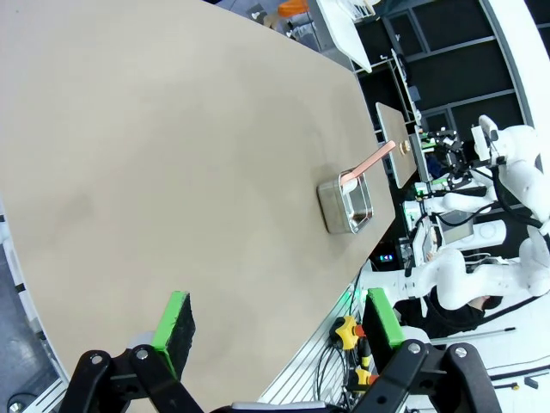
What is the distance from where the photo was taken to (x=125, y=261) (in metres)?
0.266

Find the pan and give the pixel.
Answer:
(348,202)

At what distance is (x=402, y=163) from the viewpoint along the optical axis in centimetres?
216.2

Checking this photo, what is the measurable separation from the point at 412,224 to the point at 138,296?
6.906 ft

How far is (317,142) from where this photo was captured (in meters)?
0.677

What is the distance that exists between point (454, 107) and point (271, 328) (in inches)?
186.95

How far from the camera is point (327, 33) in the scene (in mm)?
1181

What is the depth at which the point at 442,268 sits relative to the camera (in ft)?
3.059

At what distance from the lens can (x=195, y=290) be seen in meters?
0.330

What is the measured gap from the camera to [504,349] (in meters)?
2.678

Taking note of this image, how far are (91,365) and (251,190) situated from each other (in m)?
0.371

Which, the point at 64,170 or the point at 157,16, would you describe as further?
the point at 157,16

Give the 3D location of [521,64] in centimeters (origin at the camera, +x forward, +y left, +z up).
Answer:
(311.1, -357.7, 213.0)

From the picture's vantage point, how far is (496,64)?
11.090ft

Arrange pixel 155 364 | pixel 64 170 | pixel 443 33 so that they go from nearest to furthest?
pixel 155 364 < pixel 64 170 < pixel 443 33

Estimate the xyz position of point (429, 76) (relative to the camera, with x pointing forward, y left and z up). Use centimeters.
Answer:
(400.8, -234.6, 204.3)

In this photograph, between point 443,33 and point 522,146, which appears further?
point 443,33

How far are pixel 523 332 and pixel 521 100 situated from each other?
125.07 inches
